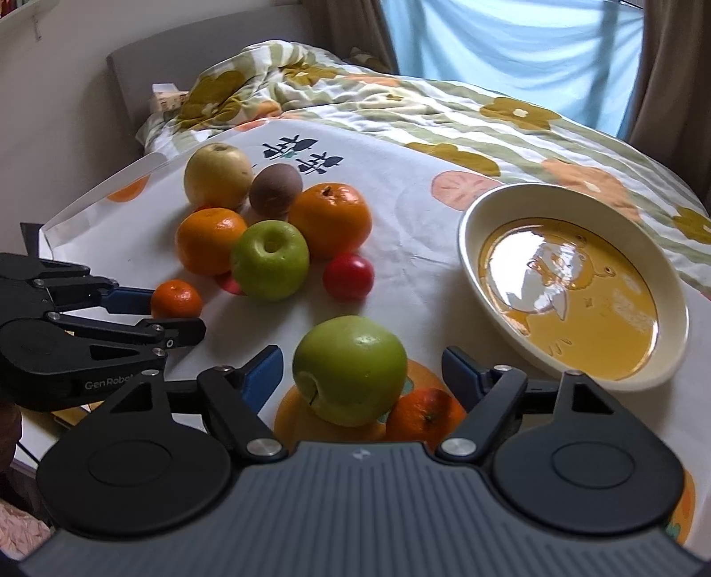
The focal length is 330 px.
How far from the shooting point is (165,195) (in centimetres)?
33.7

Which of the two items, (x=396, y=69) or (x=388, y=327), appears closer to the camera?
(x=388, y=327)

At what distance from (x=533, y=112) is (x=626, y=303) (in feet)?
3.397

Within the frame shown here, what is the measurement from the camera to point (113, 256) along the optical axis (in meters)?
0.266

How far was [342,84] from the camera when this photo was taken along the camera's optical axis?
1.110 meters

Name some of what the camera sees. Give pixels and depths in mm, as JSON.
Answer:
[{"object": "green apple", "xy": [350, 369], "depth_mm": 138}]

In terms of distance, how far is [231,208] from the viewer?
0.292 m

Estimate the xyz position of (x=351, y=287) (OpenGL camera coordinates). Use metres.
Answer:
(-0.005, -0.009, -0.207)

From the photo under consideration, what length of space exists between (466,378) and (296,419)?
100 millimetres

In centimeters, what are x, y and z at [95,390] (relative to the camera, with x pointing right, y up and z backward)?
(-10.3, -4.6, -9.3)

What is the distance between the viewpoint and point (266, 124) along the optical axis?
0.465m

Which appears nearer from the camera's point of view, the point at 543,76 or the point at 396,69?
the point at 543,76

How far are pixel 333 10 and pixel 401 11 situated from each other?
377mm

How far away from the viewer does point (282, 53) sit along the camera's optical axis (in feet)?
3.361

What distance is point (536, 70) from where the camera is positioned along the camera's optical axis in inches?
44.34

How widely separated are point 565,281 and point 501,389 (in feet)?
0.591

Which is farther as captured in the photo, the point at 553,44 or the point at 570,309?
the point at 553,44

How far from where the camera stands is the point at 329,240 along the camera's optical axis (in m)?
0.225
